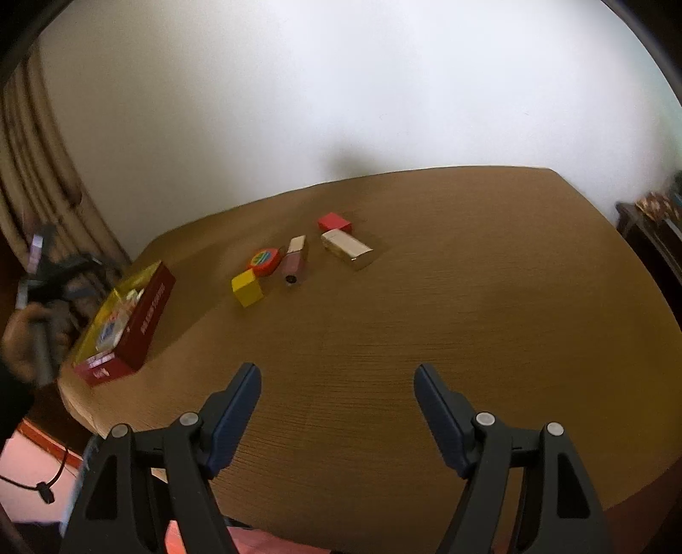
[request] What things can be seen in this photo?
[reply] There is a brown table with a few small red, yellow and pale items on it, an open box, a curtain, a white wall, two dark gripper fingers and a hand holding a dark device.
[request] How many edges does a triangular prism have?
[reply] Nine
[request] I'm trying to tell which is farther from the camera, the brown desk at pixel column 469, row 307 or the red block at pixel column 335, row 223.
[reply] the red block
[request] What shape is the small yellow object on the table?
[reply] Roughly a cube
[request] Nearer to camera: point column 494, row 236, or point column 238, row 180?
[reply] point column 494, row 236
[request] What is the distance between the red block at pixel column 335, row 223 and the gold bar at pixel column 346, row 248, measured point to point, in inches? A rough figure will do.
[reply] 3 in
[request] distance camera the yellow block at pixel column 247, row 290
(in inches) A rough figure will do.
[reply] 13 in
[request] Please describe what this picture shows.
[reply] A gripper's two dark fingers reach over a mostly empty brown table with a handful of small colourful items near its far side, while someone at the left holds a dark device near an open box.
